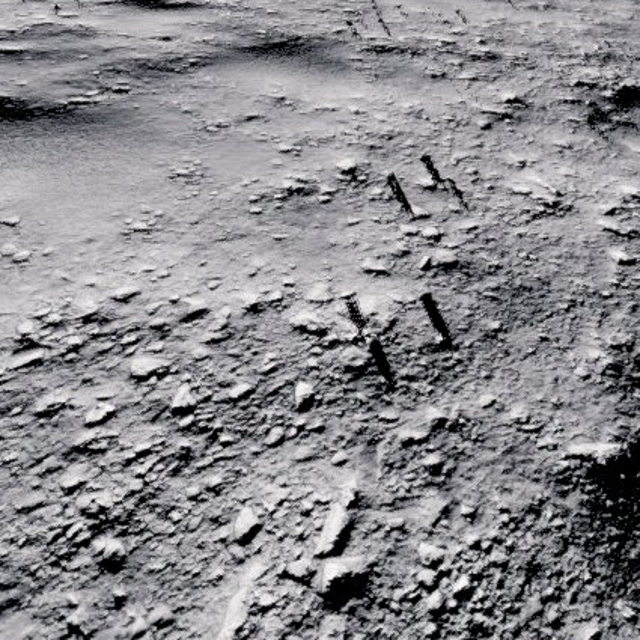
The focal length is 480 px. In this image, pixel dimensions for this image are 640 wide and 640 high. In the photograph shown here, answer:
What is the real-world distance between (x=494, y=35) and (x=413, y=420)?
11.8ft

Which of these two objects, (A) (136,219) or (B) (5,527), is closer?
(B) (5,527)

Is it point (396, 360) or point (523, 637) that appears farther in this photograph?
point (396, 360)

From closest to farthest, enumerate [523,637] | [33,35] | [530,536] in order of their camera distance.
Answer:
[523,637] → [530,536] → [33,35]

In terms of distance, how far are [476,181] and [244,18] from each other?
2436mm

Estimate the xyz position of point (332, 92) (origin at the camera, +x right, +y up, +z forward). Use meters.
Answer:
(0.08, 1.21, 2.57)

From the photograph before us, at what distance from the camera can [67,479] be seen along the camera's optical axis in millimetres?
1047

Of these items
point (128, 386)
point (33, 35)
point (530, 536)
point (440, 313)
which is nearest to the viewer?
point (530, 536)

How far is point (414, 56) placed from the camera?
3.07 metres

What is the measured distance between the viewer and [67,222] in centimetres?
168

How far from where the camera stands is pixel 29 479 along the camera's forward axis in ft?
3.44

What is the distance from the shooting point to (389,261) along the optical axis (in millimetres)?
1555

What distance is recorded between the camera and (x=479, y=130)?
230 cm

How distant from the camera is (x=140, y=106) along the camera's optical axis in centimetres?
235

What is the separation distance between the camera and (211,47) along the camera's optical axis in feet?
9.80

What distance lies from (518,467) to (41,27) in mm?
3543

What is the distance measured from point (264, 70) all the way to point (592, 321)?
89.8 inches

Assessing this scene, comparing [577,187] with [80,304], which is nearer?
[80,304]

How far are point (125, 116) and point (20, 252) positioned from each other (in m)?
0.99

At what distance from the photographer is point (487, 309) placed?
54.9 inches

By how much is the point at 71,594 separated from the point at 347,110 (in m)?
2.22

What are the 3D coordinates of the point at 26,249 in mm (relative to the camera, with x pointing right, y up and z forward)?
(-864, 213, 1581)

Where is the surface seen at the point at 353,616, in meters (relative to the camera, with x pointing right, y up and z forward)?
(0.06, -0.52, 0.85)
